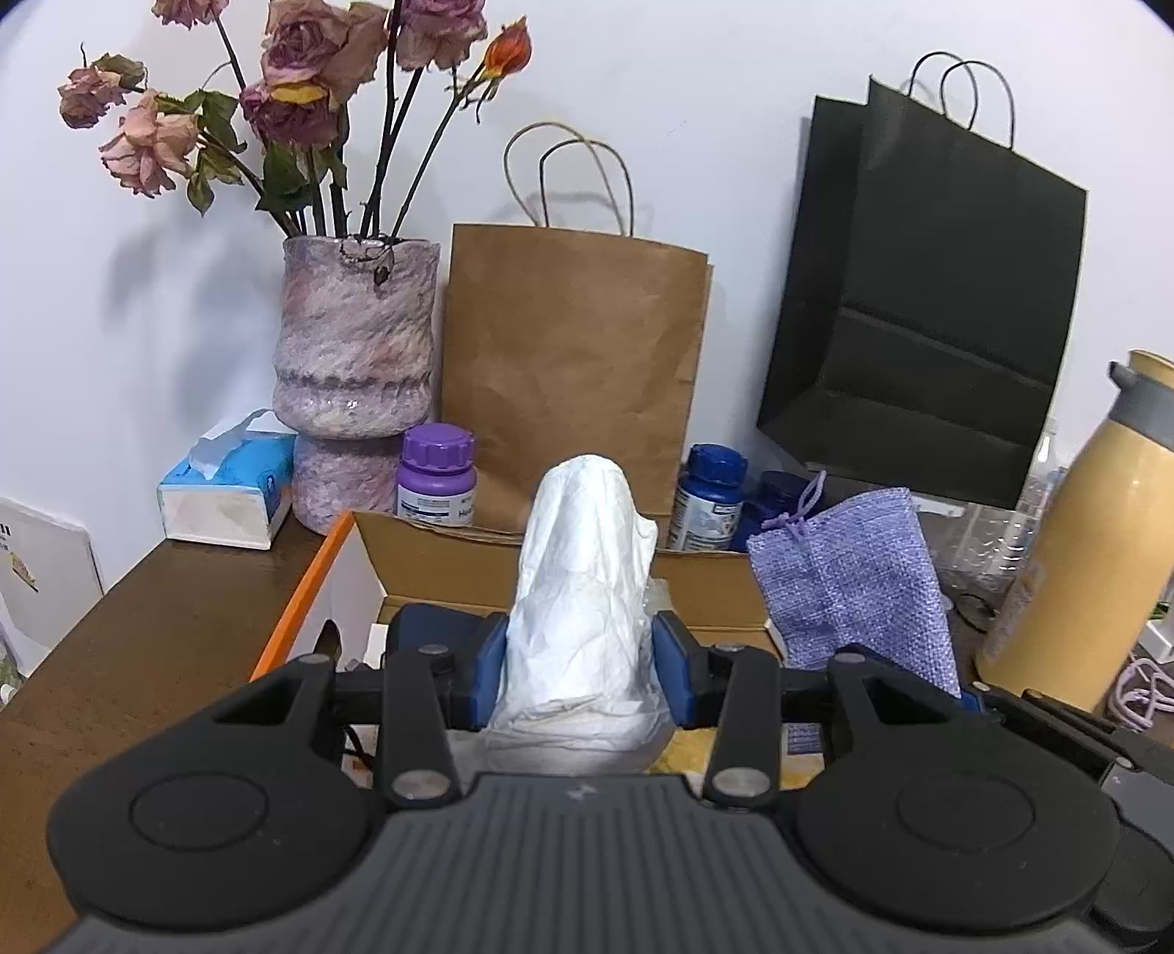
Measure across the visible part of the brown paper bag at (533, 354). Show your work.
True size ≈ 20.5 cm
Edges: (443, 352), (698, 359)
Size in the image = √((698 - 443)² + (359 - 352)²) = 255 px
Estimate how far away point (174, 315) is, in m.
0.446
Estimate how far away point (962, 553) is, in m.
0.562
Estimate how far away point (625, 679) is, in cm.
12.0
